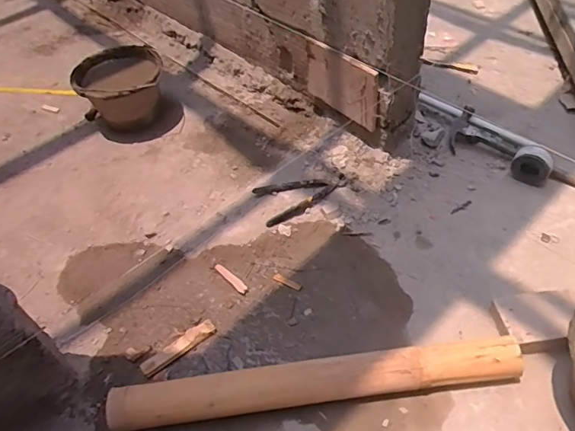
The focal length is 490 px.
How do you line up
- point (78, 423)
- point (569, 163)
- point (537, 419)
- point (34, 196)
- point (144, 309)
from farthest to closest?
point (34, 196) → point (569, 163) → point (144, 309) → point (78, 423) → point (537, 419)

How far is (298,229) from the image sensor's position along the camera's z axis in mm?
1072

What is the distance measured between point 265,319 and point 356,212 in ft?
1.031

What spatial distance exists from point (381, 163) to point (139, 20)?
1161mm

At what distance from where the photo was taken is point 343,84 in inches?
44.72

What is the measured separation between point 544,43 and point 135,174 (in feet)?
4.215

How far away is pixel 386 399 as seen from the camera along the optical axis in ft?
2.662

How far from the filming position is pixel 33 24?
187.3 centimetres

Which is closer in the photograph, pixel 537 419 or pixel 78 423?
pixel 537 419

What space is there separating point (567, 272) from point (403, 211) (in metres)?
0.343

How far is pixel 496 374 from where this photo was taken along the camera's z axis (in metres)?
0.783

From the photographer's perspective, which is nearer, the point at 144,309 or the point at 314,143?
the point at 144,309

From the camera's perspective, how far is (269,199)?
113.2 centimetres

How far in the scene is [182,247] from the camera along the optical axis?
1090 mm

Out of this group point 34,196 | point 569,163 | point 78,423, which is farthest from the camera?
point 34,196

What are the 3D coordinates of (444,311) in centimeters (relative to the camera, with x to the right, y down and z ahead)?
(29.6, 17.9, 91.7)

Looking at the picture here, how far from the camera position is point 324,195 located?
1116 millimetres

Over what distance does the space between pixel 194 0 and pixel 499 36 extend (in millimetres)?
963

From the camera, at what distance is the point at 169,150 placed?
133.8cm

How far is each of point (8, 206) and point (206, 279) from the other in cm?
57.2

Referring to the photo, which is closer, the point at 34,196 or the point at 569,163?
the point at 569,163

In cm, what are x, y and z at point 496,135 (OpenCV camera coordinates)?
(51.2, -19.7, 117.3)

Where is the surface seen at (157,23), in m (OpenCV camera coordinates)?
(-0.455, -0.677, 1.734)
